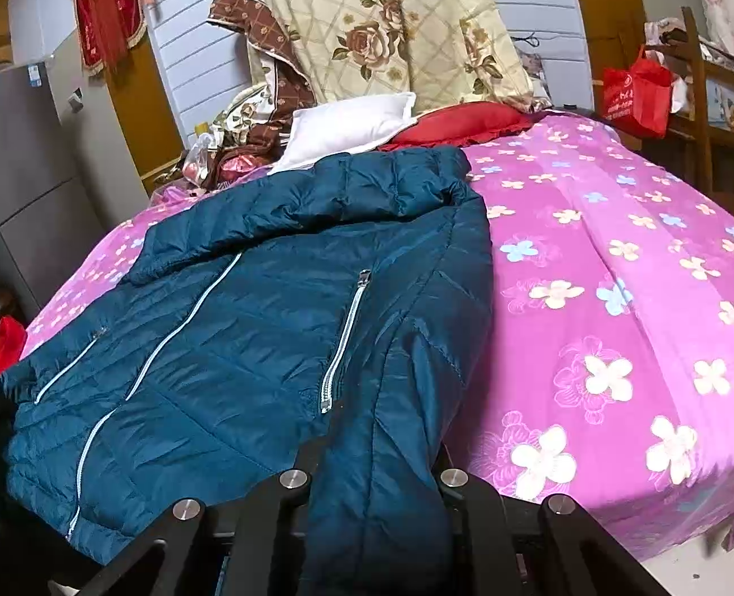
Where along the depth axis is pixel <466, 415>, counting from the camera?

Close to 18.6 centimetres.

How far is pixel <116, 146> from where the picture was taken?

Somewhere near 135.7 centimetres.

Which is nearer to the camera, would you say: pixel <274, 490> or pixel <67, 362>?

Pixel <274, 490> is nearer the lens.

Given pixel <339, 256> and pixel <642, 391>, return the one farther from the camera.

My answer is pixel <339, 256>.

